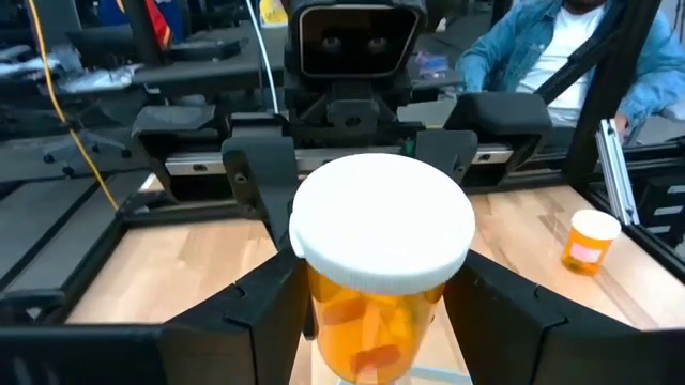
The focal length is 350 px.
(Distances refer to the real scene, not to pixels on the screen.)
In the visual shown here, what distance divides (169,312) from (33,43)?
6.982 feet

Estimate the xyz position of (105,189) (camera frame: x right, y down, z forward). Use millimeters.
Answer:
(-1258, -30, 1796)

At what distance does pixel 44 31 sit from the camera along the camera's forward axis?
4.227ft

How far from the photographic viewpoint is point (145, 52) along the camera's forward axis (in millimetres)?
700

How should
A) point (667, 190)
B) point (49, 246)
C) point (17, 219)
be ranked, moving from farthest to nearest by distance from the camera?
point (17, 219) > point (49, 246) > point (667, 190)

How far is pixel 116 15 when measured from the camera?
172.1 cm

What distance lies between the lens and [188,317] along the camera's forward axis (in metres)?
0.061

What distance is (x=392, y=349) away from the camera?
0.096 metres

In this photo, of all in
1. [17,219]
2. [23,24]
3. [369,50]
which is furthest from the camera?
[23,24]

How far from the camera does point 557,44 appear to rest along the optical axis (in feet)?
3.465

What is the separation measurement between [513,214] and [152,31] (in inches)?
29.30

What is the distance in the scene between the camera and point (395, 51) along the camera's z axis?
14.1cm

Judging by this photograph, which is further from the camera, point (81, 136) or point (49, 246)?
point (81, 136)

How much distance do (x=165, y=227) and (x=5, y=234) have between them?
1.669 meters

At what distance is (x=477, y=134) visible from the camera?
0.155 meters

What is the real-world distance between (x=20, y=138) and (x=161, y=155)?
118.23 inches

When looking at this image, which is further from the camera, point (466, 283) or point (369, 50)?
point (369, 50)

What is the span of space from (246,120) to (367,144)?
55 mm

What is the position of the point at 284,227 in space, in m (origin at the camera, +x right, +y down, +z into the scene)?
(-0.023, 0.012, 0.131)

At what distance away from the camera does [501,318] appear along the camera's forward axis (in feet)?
0.235

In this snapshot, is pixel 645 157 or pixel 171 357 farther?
pixel 645 157

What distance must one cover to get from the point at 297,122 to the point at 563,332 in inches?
4.90

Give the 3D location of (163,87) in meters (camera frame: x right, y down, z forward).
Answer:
(-0.377, -0.224, 0.710)
